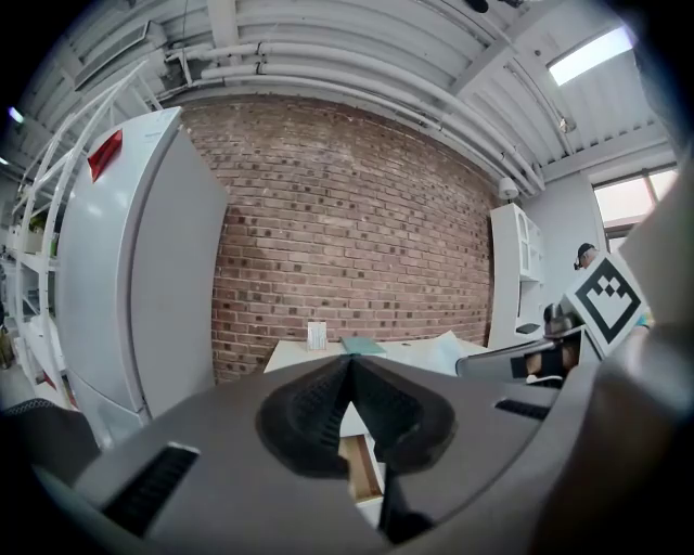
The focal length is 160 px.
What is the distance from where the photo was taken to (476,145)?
110.5cm

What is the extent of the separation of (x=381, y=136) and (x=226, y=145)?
109.6 cm

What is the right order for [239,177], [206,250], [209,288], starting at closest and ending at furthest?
1. [206,250]
2. [209,288]
3. [239,177]

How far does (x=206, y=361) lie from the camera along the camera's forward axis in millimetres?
583

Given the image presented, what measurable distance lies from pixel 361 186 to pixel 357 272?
0.546 metres

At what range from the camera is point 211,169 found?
704 millimetres

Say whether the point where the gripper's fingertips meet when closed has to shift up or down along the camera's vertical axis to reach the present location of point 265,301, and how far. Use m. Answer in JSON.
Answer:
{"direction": "down", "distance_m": 0.074}

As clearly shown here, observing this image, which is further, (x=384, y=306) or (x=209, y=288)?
(x=384, y=306)

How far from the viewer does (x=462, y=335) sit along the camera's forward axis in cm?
116.1

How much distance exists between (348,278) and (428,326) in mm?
680

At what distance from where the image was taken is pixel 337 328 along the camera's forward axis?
89.0cm

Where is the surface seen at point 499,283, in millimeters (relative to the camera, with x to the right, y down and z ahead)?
(1364, 54, 1165)

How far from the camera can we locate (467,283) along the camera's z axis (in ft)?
3.884

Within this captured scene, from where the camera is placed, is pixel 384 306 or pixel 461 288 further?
pixel 461 288

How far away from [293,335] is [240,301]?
0.332 metres

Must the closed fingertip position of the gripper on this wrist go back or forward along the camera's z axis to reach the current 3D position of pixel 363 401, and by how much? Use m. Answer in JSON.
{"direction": "back", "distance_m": 0.023}

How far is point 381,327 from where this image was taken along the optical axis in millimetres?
962

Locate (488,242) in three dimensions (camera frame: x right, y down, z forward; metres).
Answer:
(1.378, -0.346, 1.298)

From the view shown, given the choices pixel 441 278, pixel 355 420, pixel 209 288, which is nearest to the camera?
pixel 355 420

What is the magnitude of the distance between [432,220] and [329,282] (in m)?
0.876

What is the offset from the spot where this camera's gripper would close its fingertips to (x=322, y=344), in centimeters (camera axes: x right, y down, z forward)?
(-12.9, 26.6, 63.4)

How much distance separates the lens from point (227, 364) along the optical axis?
0.714 metres

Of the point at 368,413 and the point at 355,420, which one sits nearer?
the point at 368,413

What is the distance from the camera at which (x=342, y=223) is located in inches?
35.95

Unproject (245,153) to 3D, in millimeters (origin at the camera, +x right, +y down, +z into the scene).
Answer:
(-625, -760, 759)

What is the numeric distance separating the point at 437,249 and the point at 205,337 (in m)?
1.490

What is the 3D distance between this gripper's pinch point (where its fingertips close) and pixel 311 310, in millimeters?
783
